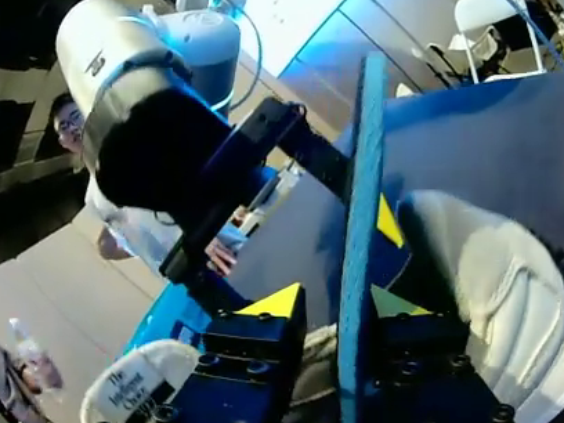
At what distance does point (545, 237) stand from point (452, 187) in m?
0.136

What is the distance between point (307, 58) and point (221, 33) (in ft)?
6.161

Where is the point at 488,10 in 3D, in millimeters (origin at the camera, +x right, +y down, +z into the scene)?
(748, -746, 690)

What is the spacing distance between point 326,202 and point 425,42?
1.953 metres

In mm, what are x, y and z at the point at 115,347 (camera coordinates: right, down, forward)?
(-1394, 1127, 1912)

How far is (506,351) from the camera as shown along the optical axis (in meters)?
0.061

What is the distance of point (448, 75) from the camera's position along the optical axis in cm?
155.0

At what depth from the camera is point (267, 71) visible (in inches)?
73.56

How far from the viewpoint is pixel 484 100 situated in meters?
0.297

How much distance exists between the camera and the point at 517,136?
0.207 meters

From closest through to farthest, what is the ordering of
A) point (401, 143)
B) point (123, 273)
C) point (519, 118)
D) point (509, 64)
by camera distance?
point (519, 118), point (401, 143), point (509, 64), point (123, 273)

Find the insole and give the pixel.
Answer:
(360, 221)

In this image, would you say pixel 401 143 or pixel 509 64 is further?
pixel 509 64

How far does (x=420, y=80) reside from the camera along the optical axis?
1.820 metres

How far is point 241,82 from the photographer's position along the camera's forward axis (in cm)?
211.1

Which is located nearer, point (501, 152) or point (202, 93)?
point (501, 152)

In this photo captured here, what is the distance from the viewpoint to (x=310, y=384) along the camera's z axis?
5.15 inches

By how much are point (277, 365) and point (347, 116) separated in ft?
7.230
